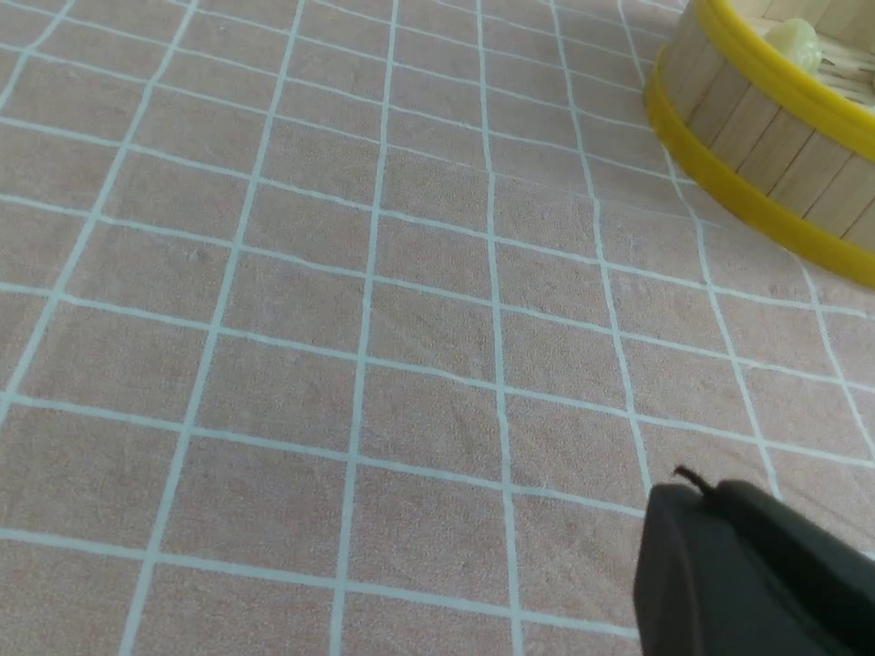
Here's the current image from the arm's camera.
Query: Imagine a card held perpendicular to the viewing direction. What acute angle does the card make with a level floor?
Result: around 47°
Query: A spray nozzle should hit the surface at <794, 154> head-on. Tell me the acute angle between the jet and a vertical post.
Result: around 86°
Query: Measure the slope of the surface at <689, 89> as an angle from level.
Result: around 88°
